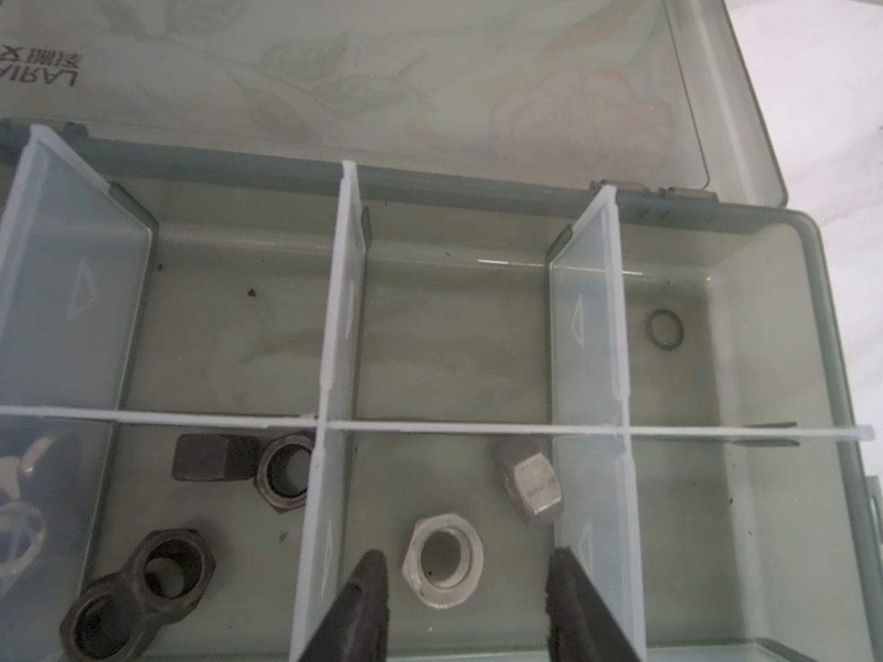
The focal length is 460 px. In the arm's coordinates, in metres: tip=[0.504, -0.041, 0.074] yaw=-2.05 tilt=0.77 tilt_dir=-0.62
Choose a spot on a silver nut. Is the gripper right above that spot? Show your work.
Silver nut: pixel (442, 591)
Where the gripper would land: (439, 539)
Offset right in the picture ≈ 0.000 m
Offset up in the picture ≈ -0.013 m
Picture right, in the arm's axes = (cos(yaw), sin(yaw)) = (cos(-2.05), sin(-2.05)) = (-0.461, -0.887)
Picture up, in the arm's axes = (-sin(yaw), cos(yaw)) = (0.887, -0.461)
Move = offset right × picture right + offset up × picture up = 0.000 × (-0.461, -0.887) + (-0.013) × (0.887, -0.461) = (-0.012, 0.006) m
New position = tip + move = (0.504, -0.041) + (-0.012, 0.006) = (0.492, -0.035) m
Length of the move = √((-0.012)² + 0.006²) = 0.013 m
Lined up (within 0.02 m)? 0.013 < 0.02, so yes
